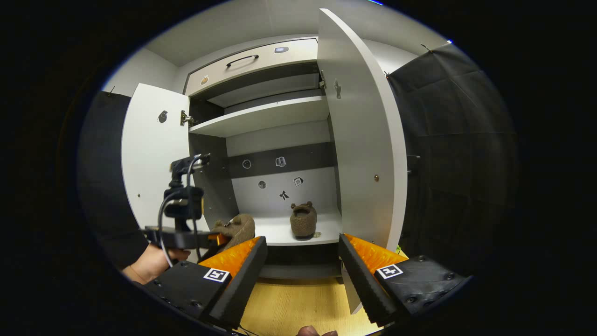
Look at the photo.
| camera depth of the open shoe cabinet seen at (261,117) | 464 millimeters |
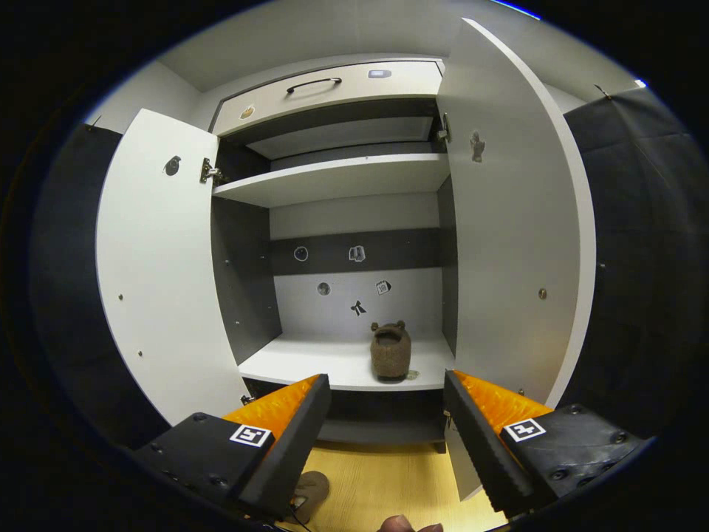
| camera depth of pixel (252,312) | 592 millimeters |
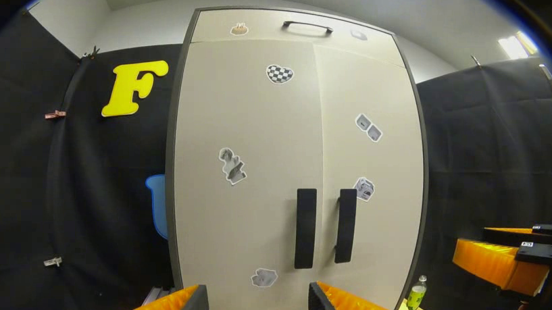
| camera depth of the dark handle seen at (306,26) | 426 millimeters |
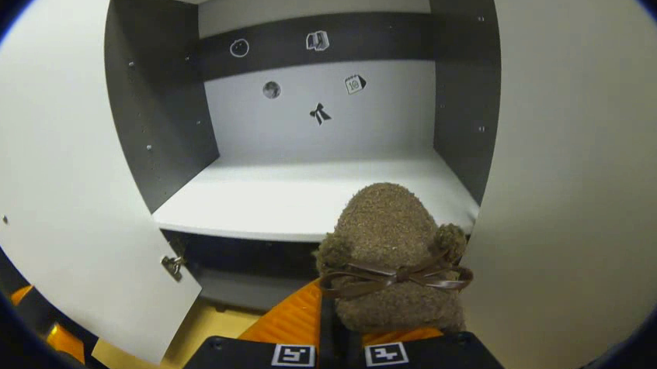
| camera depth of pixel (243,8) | 383 millimeters |
